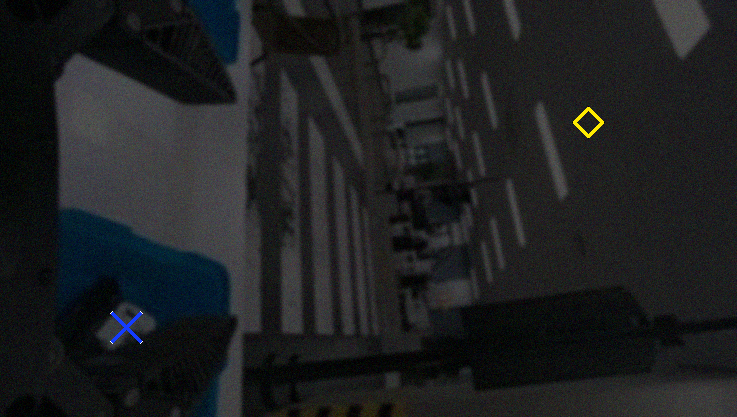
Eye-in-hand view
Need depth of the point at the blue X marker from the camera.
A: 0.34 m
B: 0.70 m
A: 0.34 m
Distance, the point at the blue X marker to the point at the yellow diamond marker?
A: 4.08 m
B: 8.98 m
A: 4.08 m
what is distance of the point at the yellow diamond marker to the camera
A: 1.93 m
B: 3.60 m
B: 3.60 m
